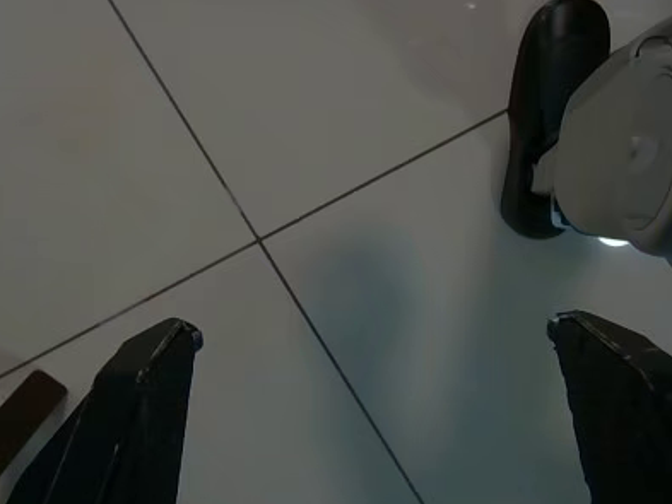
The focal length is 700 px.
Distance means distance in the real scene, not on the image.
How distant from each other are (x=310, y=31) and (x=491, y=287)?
276 millimetres

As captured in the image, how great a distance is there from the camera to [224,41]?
585 mm

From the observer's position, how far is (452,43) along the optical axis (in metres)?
0.577

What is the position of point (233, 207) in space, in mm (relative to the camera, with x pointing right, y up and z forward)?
(-94, 41, 634)

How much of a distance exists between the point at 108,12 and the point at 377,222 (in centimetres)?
29.3

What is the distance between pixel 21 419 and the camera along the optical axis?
0.608m

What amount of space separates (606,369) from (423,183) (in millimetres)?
523

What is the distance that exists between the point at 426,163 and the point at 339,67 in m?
0.111

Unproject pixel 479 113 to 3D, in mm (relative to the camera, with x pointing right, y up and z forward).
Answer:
(120, 117, 591)

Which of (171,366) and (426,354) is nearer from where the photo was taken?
(171,366)

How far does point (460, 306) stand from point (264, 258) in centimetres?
18.7

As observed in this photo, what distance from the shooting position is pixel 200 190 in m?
0.631

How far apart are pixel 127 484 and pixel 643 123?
0.757 ft

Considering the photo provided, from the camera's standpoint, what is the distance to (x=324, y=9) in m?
0.572

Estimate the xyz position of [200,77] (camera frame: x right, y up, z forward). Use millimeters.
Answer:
(-117, 151, 597)

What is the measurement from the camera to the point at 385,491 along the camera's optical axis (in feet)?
2.364

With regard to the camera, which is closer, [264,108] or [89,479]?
[89,479]

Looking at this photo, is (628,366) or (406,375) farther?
(406,375)

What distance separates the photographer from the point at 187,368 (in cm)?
10.9

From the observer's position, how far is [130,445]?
7.7cm

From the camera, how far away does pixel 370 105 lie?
598 millimetres
